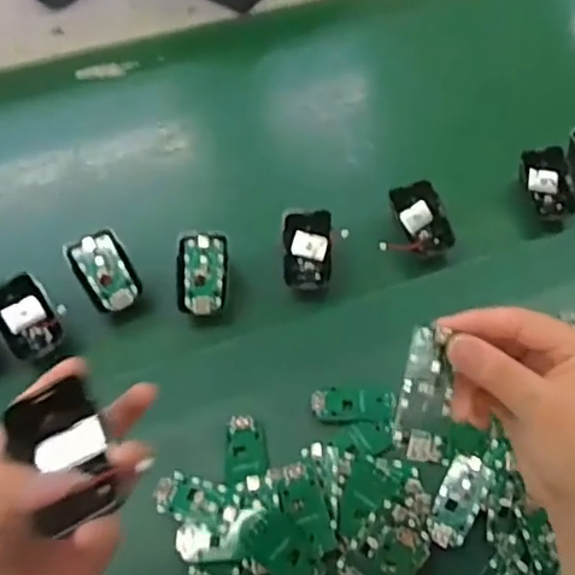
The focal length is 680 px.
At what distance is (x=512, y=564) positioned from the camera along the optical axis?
1.512ft

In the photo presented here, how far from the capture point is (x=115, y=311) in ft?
1.959

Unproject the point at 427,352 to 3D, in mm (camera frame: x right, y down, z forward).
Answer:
(69, 32, 321)

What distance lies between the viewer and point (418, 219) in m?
0.604

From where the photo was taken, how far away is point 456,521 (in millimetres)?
477

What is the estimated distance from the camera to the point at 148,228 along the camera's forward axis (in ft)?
2.305

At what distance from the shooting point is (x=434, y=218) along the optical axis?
60.2cm

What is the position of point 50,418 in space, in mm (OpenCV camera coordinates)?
(-107, 61, 336)

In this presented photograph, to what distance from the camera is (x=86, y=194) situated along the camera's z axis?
70.9 centimetres

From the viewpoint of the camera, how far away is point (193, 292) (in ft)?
1.905

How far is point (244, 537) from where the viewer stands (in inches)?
18.93

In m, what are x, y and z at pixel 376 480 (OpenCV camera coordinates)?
(0.067, 0.138, 0.483)
